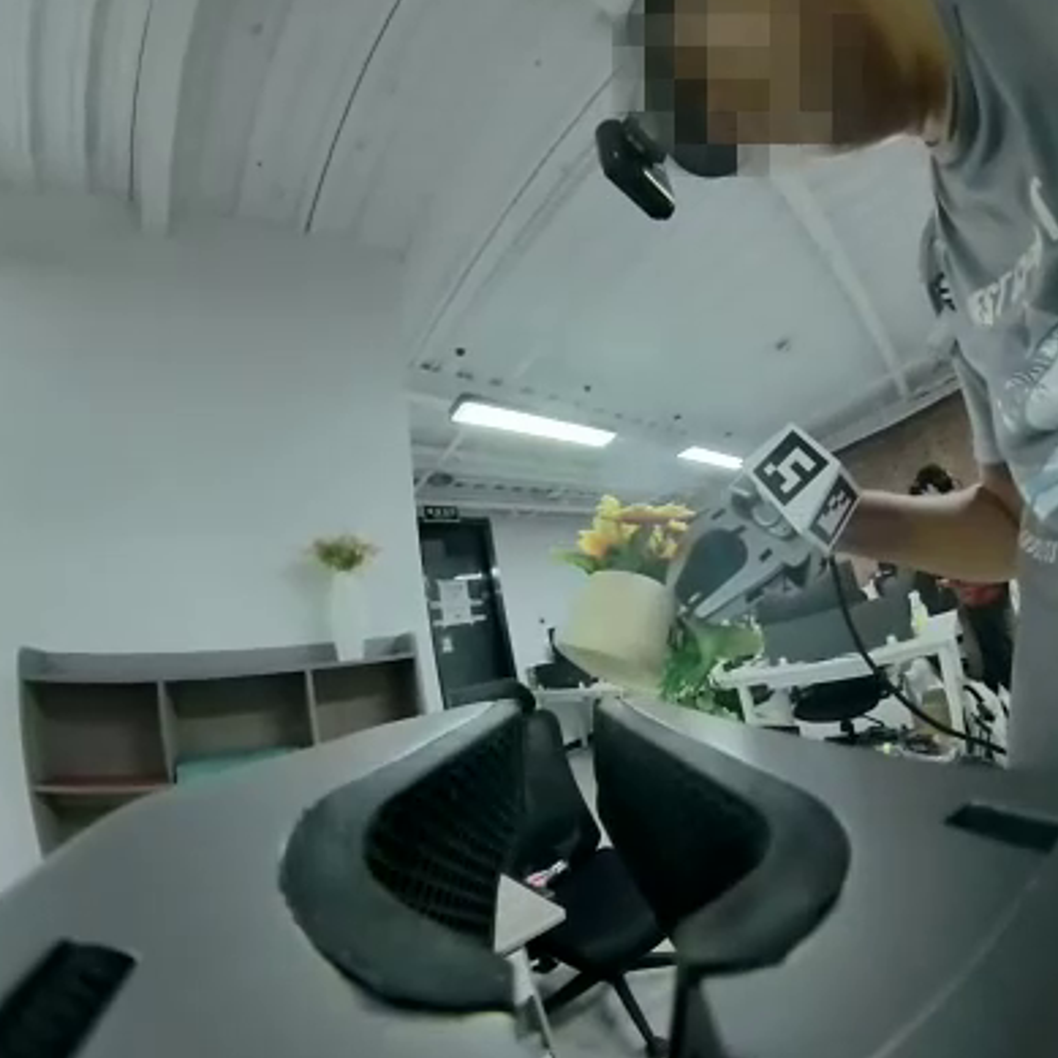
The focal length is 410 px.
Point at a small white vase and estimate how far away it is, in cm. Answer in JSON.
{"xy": [618, 618], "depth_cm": 33.1}
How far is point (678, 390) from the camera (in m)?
2.334
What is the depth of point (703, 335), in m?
1.915
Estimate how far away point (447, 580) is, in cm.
286.0
